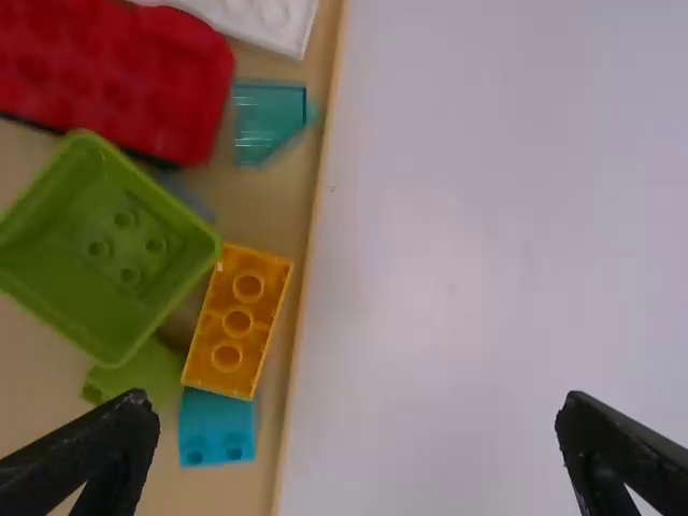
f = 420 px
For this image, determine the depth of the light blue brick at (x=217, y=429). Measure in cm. About 18.2 cm from the camera.
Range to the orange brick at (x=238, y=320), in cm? Approximately 18.3 cm.
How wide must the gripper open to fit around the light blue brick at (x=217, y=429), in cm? Looks like 3.3 cm.
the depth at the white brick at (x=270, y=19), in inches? Depth: 7.1 in.
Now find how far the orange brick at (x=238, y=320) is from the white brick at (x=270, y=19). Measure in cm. Looks like 13.1 cm.
